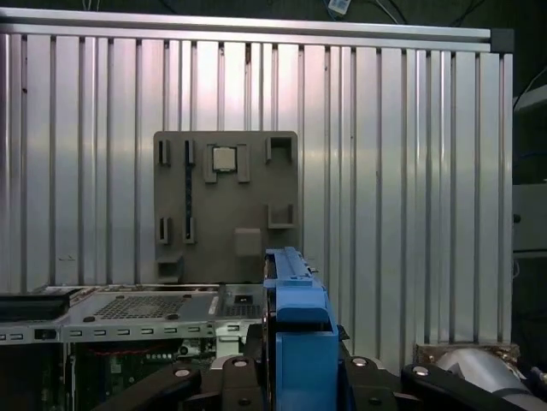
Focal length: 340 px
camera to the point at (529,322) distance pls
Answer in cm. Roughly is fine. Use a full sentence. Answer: The distance from the camera to the point at (529,322) is 142 centimeters.
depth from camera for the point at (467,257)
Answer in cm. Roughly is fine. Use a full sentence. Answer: Looking through the camera, the point at (467,257) is about 53 centimeters away.
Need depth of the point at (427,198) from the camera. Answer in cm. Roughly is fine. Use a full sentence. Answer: The point at (427,198) is at a depth of 52 centimeters.
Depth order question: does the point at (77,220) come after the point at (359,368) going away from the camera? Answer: Yes
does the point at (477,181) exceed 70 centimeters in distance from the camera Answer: No
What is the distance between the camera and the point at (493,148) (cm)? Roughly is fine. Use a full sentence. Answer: The point at (493,148) has a depth from the camera of 53 centimeters.
